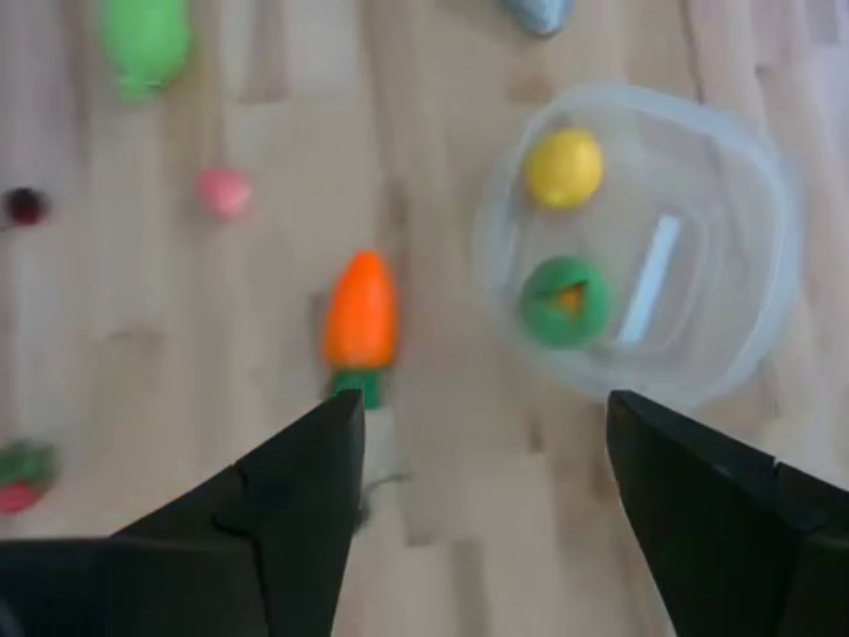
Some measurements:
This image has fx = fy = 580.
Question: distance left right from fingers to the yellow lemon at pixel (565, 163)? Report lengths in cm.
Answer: 5.6 cm right, more or less.

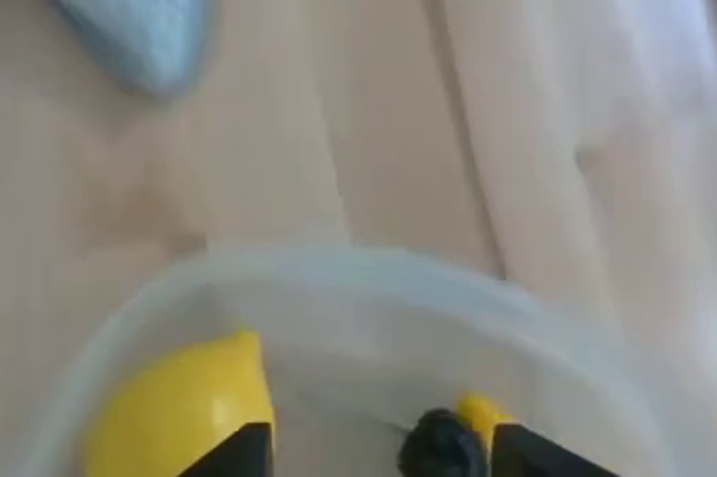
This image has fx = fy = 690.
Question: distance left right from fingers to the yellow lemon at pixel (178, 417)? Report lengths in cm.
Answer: 4.5 cm left, more or less.

